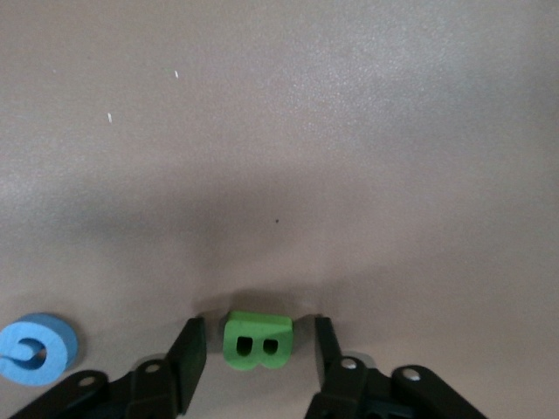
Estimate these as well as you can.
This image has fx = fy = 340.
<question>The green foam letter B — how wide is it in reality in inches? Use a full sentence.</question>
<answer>The green foam letter B measures 1.2in across.</answer>
